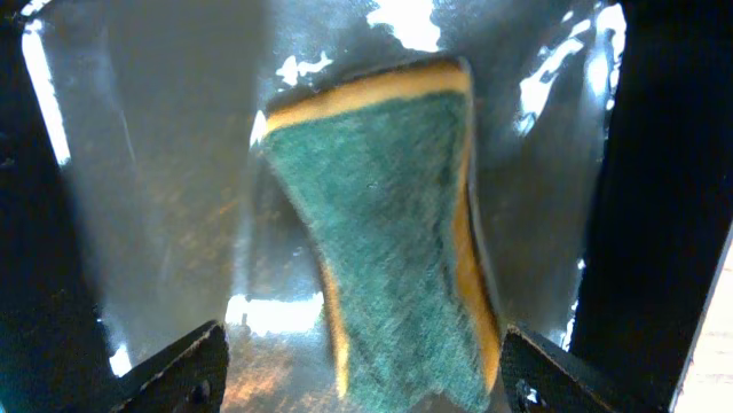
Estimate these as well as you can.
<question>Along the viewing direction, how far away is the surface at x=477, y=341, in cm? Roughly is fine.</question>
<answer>Somewhere near 13 cm.</answer>
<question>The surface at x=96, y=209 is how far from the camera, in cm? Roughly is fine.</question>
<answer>13 cm from the camera.</answer>
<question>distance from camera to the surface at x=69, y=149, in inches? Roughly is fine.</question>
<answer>About 5 in from the camera.</answer>
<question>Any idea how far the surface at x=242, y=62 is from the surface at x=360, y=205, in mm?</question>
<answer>Around 55 mm.</answer>
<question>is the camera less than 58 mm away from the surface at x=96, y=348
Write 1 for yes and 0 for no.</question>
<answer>0</answer>
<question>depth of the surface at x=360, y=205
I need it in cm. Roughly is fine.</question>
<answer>I'd estimate 12 cm.</answer>
